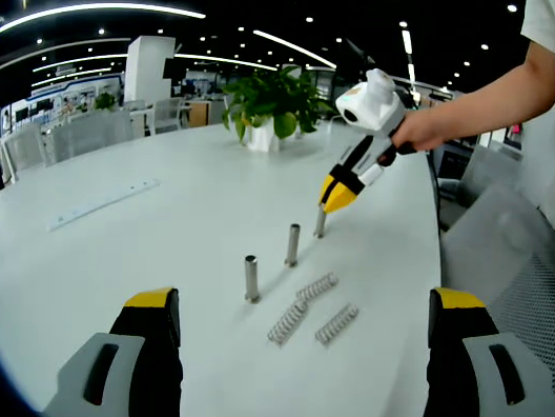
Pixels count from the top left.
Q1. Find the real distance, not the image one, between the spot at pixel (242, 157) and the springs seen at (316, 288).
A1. 52.4 centimeters

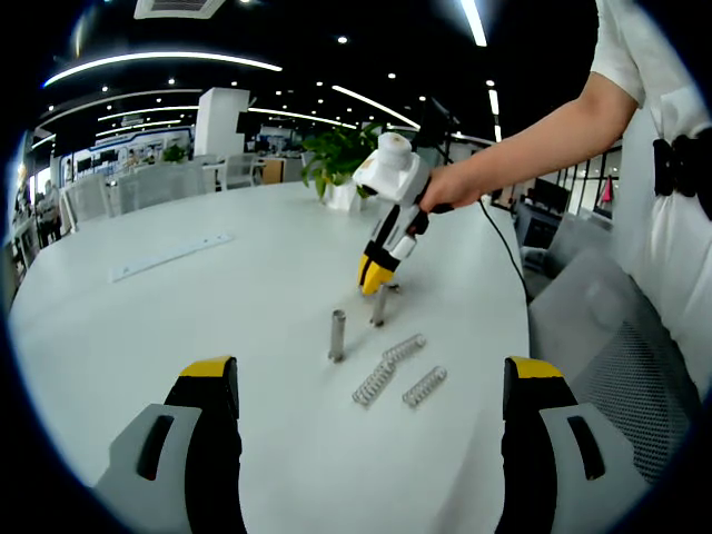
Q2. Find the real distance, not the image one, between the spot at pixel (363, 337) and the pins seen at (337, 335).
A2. 6.1 centimeters

